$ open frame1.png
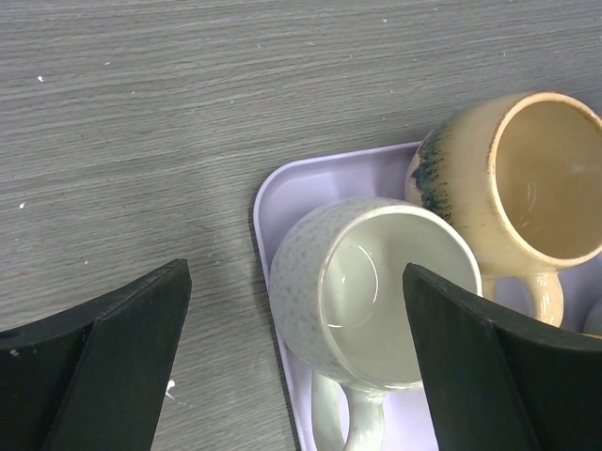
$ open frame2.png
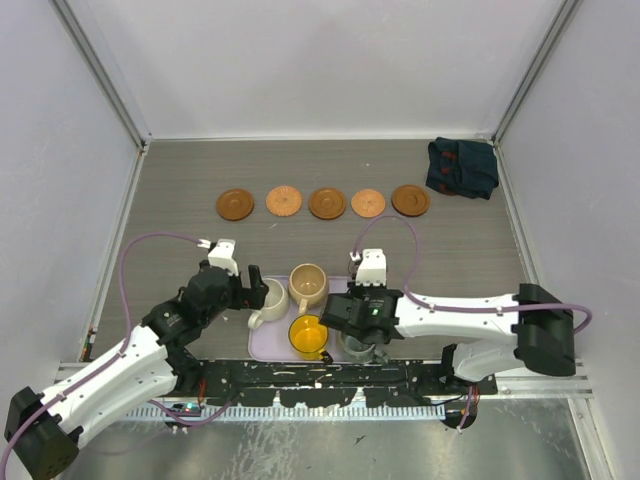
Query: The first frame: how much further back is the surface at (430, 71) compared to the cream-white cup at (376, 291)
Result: 0.035 m
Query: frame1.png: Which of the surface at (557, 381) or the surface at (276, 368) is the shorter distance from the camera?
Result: the surface at (557, 381)
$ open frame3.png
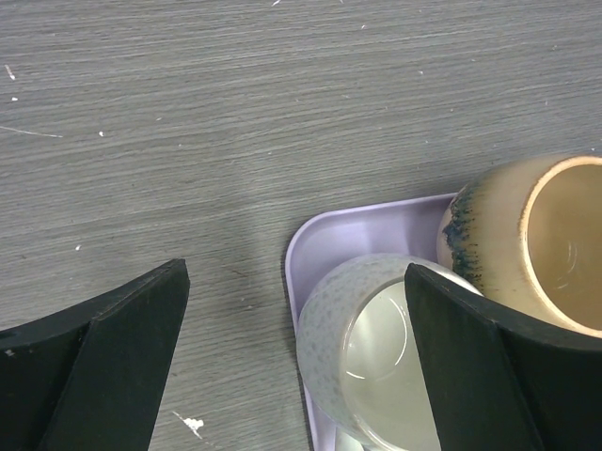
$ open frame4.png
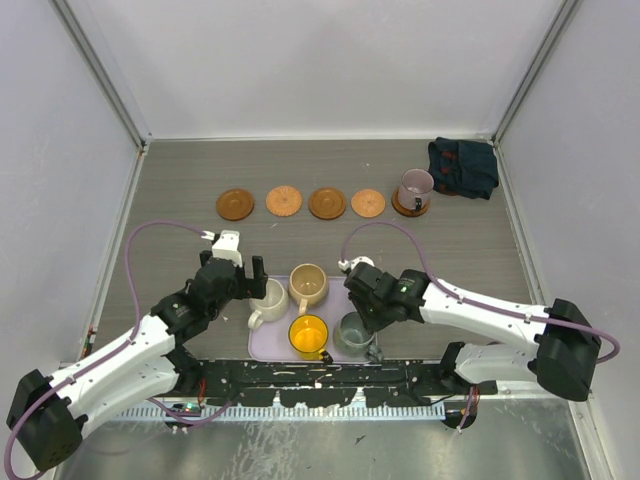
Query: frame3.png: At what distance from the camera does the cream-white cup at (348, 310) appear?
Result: 0.155 m
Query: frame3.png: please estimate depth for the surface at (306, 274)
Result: 0.236 m
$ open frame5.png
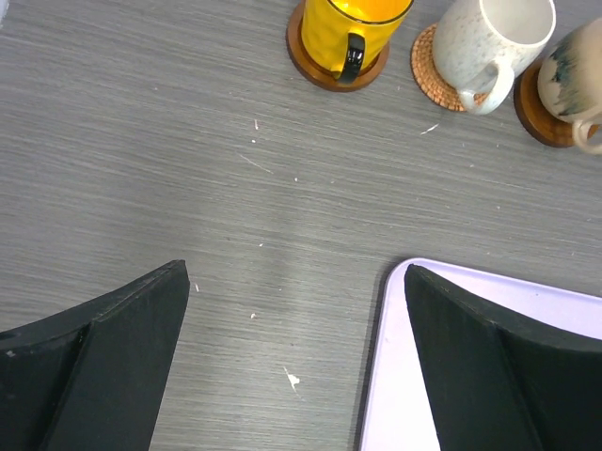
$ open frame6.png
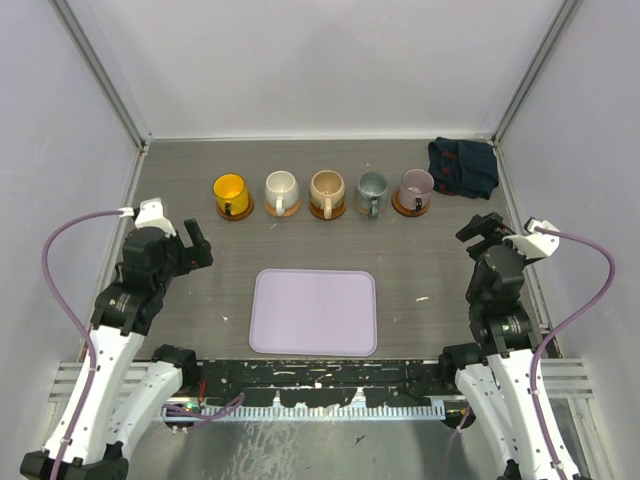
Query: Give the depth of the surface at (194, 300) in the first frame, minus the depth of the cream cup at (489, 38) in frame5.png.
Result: -0.098 m
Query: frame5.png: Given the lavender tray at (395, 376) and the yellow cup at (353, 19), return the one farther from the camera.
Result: the lavender tray
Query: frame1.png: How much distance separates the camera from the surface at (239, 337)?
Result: 0.223 m
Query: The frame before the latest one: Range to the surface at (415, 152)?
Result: 0.389 m
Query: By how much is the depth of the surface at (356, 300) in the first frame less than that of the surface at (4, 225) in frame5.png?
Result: 0.079 m
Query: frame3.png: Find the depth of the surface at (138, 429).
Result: 0.104 m
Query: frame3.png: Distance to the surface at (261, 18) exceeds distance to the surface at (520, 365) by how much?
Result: 0.184 m
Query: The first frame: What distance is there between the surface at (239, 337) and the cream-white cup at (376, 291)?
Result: 0.090 m
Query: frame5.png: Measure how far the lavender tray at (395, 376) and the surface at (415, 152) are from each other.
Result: 0.227 m
